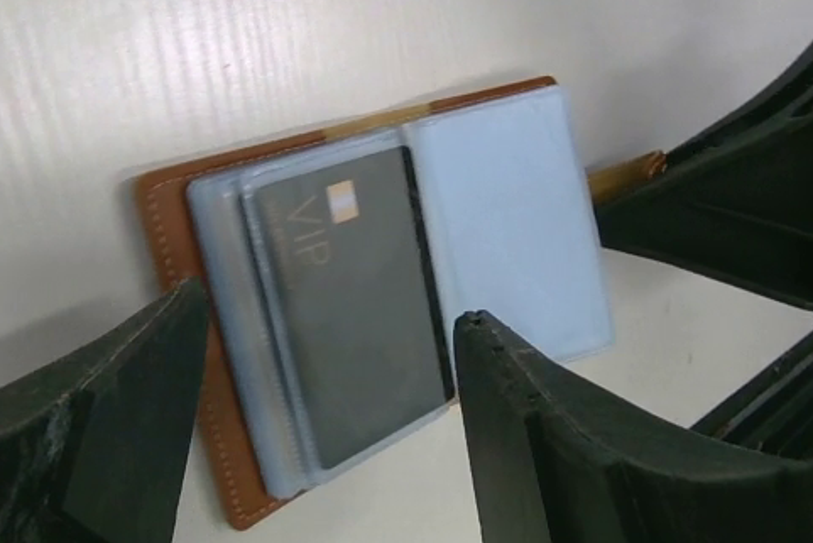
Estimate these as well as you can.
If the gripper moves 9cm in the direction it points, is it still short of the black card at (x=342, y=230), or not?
no
